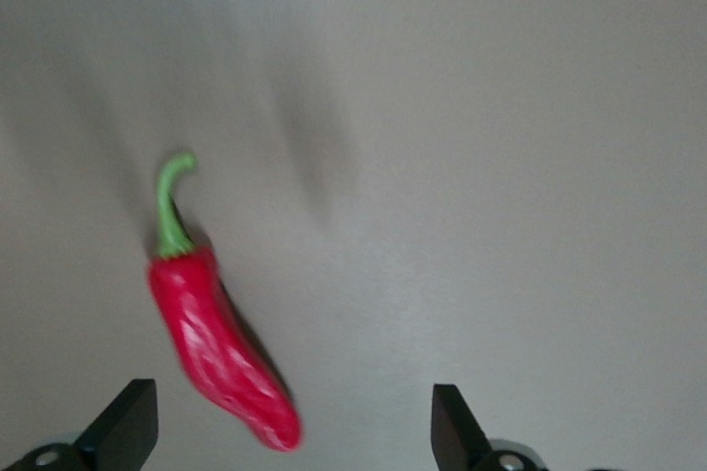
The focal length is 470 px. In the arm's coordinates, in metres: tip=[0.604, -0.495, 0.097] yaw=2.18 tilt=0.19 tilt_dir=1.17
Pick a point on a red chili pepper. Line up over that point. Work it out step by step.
Red chili pepper: at (222, 366)
Where the gripper would land: (287, 302)
Gap right in the picture ≈ -0.032 m
Gap up in the picture ≈ -0.017 m
Picture right, in the arm's axes = (cos(yaw), sin(yaw)) = (cos(2.18), sin(2.18)) = (-0.572, 0.820)
Picture up, in the arm's axes = (-sin(yaw), cos(yaw)) = (-0.820, -0.572)
Move = gap right × picture right + gap up × picture up = -0.032 × (-0.572, 0.820) + (-0.017) × (-0.820, -0.572) = (0.032, -0.017) m
Target = tip + move = (0.604, -0.495) + (0.032, -0.017) = (0.636, -0.512) m
Length of the move = √(0.032² + (-0.017)²) = 0.036 m
Lined up before moving (within 0.02 m)? 0.036 ≥ 0.02, so no
